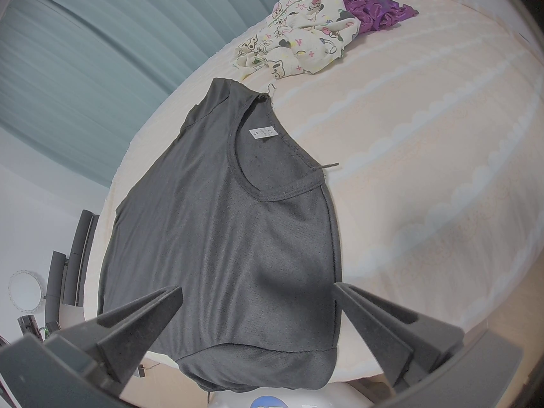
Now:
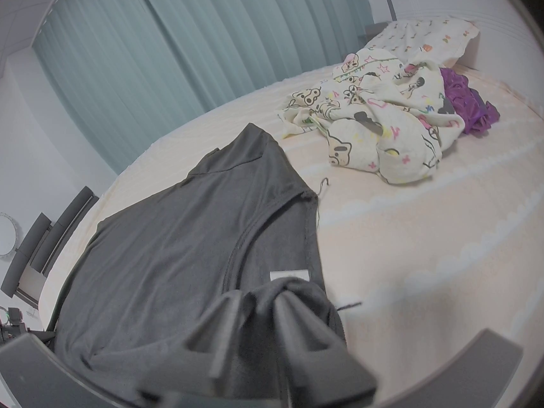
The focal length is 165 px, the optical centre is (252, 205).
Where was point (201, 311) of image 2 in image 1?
[219, 178]
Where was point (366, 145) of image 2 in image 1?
[290, 57]
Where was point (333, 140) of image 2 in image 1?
[270, 62]
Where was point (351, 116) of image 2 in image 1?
[278, 45]
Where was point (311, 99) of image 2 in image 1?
[253, 45]
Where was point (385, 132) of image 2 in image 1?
[291, 44]
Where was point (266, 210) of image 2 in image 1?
[240, 113]
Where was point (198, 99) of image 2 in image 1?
[159, 86]
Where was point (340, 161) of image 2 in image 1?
[279, 73]
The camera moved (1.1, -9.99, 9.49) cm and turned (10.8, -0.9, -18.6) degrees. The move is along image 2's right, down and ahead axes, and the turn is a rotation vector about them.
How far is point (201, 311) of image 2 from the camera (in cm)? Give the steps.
Same point in image 1: (219, 178)
Lens distortion: too large to triangulate
Depth by eye ≈ 12.6 cm
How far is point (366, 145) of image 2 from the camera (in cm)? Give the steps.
Same point in image 1: (290, 57)
Lens distortion: too large to triangulate
Depth by eye ≈ 14.6 cm
